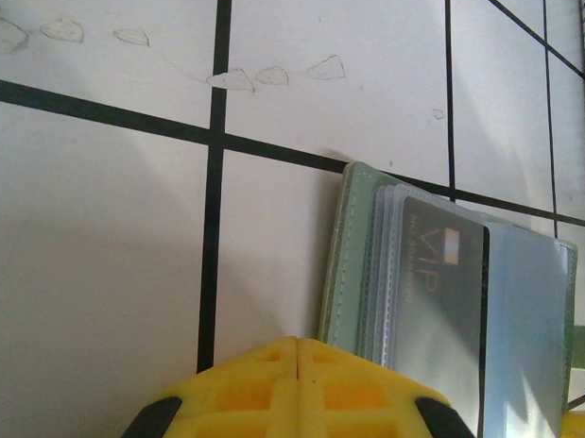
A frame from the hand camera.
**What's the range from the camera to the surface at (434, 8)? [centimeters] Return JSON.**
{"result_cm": 15.0}

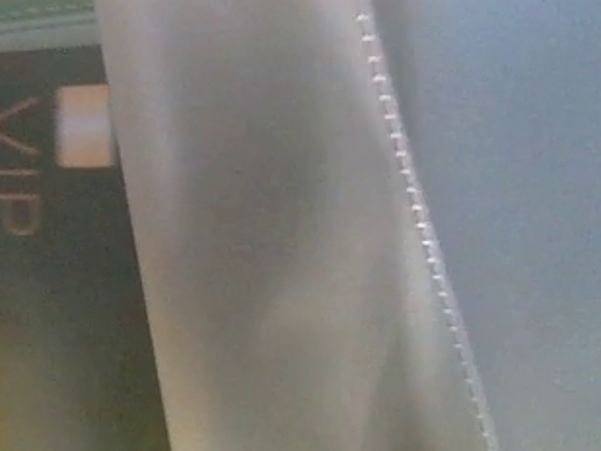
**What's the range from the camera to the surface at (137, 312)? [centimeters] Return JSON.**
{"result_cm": 10.0}

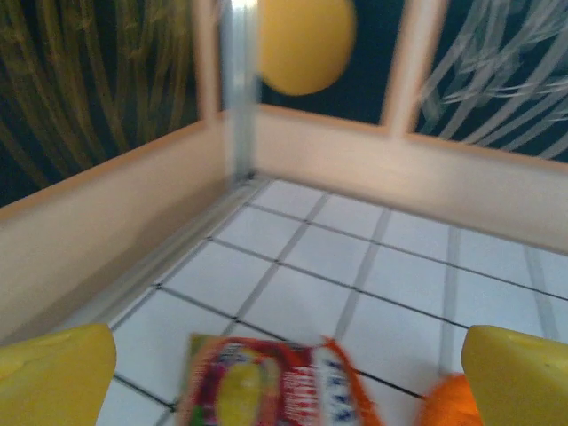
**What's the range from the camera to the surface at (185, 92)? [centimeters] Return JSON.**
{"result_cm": 48.6}

